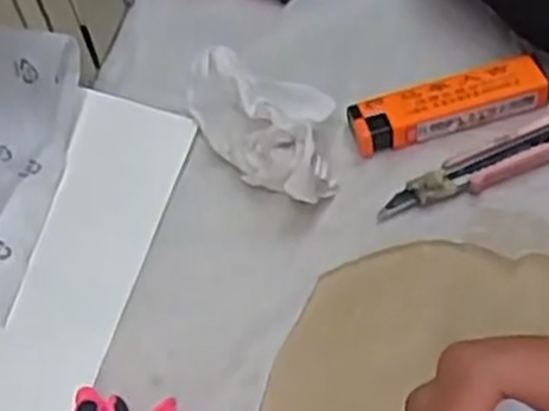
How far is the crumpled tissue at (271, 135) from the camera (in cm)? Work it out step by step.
Edge pixels: (188, 93), (332, 160)
True span ≈ 6.3 cm
Span in the image = √((332 - 188)² + (160 - 93)²) = 159 px
Focal length ≈ 910 px
Depth = focal length · true span / span in the image = 910 · 6.3 / 159 = 36.1 cm
